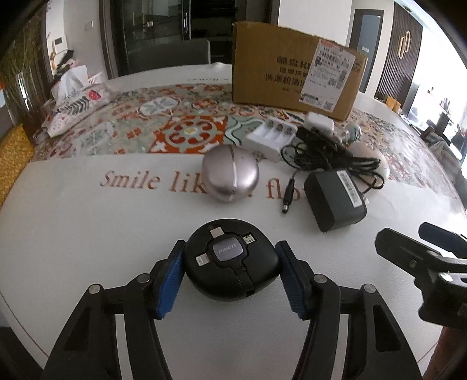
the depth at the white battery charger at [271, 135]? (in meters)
approximately 0.216m
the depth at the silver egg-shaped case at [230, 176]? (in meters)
approximately 0.142m
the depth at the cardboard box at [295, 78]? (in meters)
approximately 0.228m
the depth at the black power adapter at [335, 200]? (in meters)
approximately 0.131m
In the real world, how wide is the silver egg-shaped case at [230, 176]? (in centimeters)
approximately 5.0cm
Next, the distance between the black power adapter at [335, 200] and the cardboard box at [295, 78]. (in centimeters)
approximately 21.8cm
